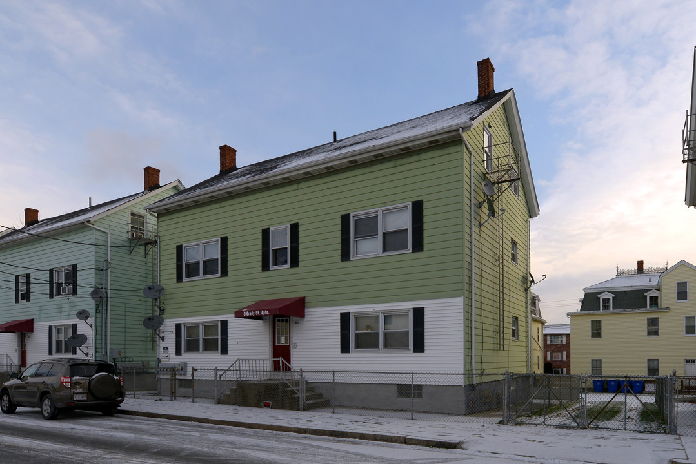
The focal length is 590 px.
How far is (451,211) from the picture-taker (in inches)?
643

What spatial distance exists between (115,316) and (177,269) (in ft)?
22.1

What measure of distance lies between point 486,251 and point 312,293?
18.4 feet

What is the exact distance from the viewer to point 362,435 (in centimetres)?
1230

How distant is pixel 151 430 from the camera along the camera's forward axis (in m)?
13.5

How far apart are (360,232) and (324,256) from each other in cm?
147

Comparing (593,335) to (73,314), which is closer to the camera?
(73,314)

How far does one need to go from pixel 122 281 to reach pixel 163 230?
19.9 feet

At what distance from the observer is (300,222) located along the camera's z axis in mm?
19531

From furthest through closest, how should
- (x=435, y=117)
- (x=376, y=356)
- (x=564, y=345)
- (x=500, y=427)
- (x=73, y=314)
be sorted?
(x=564, y=345), (x=73, y=314), (x=435, y=117), (x=376, y=356), (x=500, y=427)

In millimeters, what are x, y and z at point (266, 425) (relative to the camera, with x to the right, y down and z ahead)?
(-1914, 4550, 13836)

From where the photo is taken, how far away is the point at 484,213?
17906mm

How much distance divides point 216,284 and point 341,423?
30.8 feet

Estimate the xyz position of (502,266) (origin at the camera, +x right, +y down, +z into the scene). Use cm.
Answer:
(515, 115, 1964)

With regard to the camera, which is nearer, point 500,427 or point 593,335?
point 500,427

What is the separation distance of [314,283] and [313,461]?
31.2ft

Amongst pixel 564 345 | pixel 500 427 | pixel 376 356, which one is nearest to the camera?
pixel 500 427

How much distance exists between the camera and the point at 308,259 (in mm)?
19109

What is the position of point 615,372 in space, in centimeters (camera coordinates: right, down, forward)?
(2228, 1176, 4900)

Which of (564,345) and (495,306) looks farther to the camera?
(564,345)

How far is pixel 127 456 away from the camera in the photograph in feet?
32.9

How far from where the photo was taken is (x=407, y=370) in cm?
1662

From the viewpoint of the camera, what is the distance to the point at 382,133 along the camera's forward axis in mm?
21844
